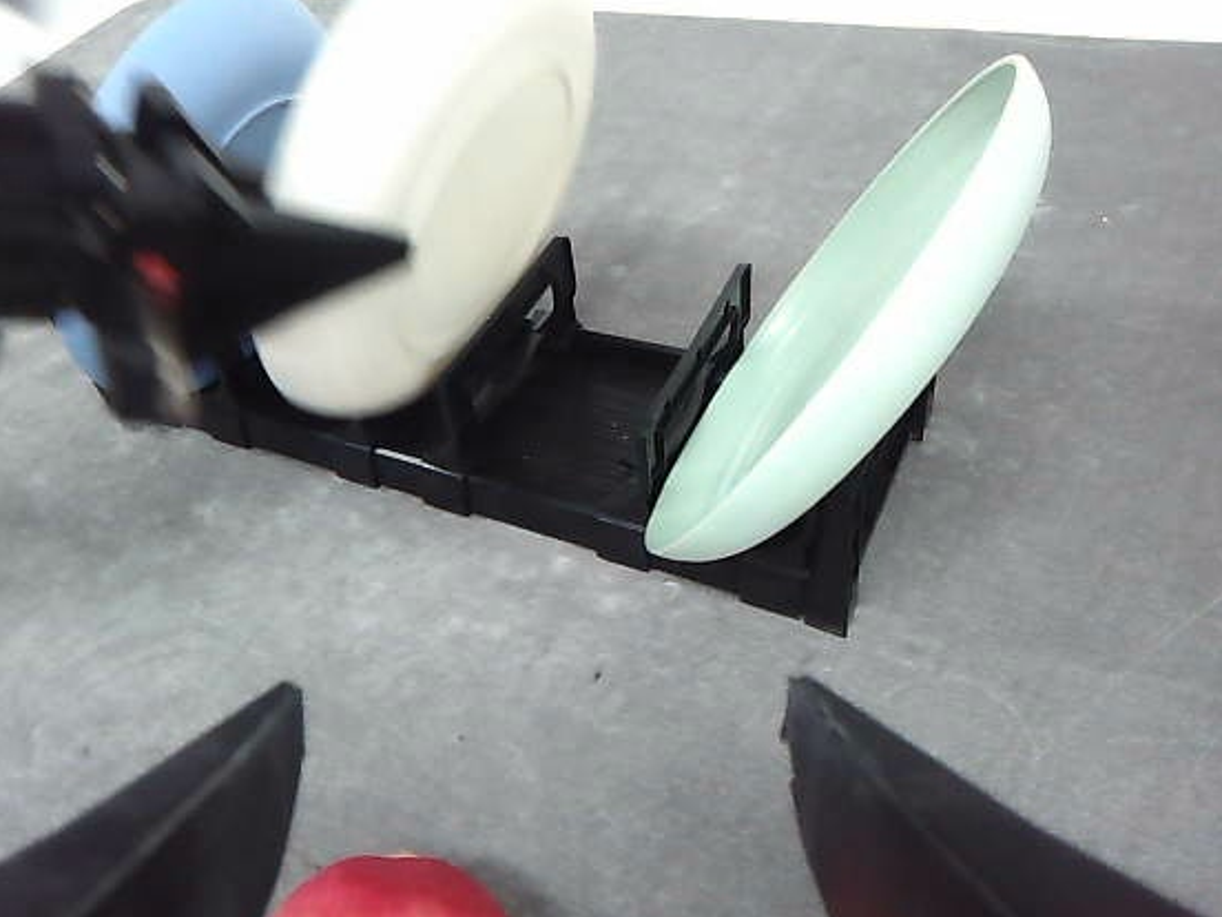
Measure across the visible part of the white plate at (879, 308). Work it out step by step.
True size ~ 16.7 cm
Opposite edges: (681, 560), (1043, 98)
Apparent size = sqrt((1043 - 681)**2 + (560 - 98)**2) = 587 px
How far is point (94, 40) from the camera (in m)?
0.94
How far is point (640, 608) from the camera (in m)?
0.40
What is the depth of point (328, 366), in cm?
35.0
